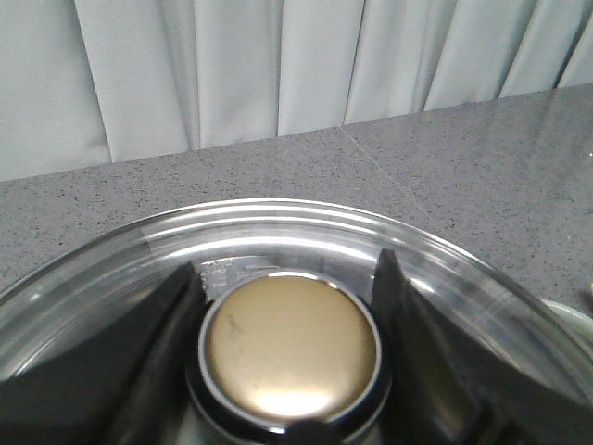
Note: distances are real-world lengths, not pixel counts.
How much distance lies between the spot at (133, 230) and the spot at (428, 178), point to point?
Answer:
14.6 in
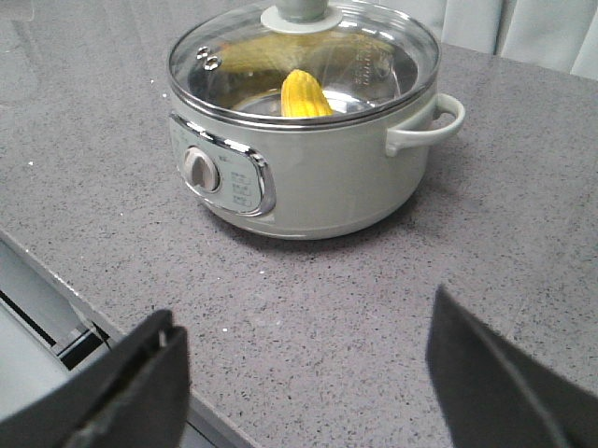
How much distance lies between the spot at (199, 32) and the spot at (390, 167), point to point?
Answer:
9.3 in
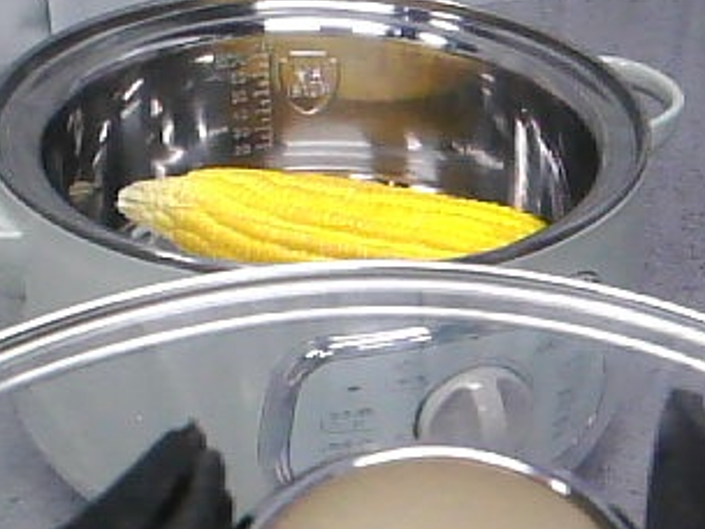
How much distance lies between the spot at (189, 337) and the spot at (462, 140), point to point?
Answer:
13.2 in
